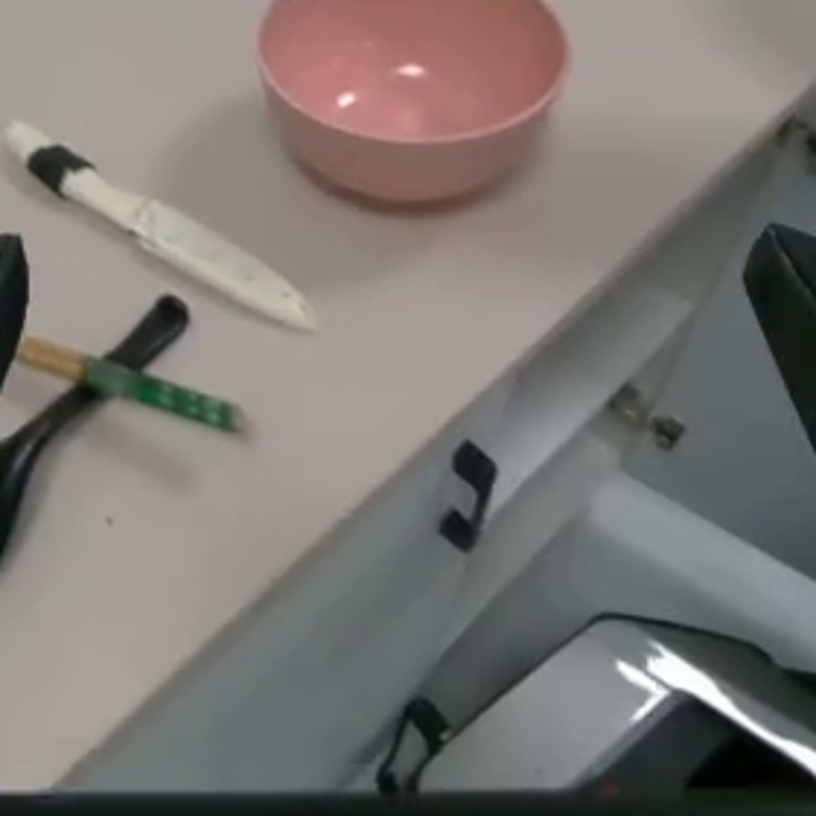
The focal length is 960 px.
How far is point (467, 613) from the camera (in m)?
1.003
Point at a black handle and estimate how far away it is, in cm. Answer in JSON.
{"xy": [1, 479], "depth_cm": 36.4}
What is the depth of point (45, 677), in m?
0.342
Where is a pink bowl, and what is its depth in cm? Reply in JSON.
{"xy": [409, 45], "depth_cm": 52.9}
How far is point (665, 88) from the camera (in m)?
0.543
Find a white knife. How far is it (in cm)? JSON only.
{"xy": [164, 231], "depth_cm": 46.5}
